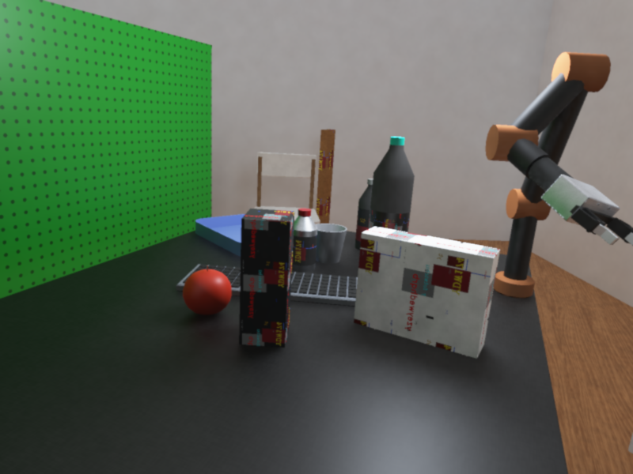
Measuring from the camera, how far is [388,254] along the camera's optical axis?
762mm

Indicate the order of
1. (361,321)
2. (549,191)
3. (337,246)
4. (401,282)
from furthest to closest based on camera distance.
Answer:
(337,246)
(361,321)
(401,282)
(549,191)

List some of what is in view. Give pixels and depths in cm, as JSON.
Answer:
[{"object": "cup", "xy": [329, 242], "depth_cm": 111.0}, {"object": "bottle", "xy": [304, 242], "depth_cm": 104.5}, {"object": "box", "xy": [426, 288], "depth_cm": 74.1}]

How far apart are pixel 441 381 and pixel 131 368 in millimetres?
429

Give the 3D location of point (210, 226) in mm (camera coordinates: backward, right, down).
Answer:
(-1378, -311, -31)

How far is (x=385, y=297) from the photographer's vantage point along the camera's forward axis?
78.0 centimetres

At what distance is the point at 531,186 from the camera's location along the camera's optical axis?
922 millimetres

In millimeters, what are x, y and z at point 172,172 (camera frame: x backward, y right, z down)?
(-1407, -433, -194)

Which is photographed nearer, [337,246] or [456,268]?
[456,268]

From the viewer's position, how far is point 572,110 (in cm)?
81.8

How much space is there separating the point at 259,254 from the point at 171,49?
0.909 m

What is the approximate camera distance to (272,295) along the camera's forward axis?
699mm

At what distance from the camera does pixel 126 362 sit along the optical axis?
2.148 feet

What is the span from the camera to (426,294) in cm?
74.2

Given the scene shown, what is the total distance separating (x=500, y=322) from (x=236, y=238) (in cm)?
71.6

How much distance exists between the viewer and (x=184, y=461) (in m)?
0.480

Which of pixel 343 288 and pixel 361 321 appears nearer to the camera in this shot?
pixel 361 321

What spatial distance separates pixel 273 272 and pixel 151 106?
0.820 m
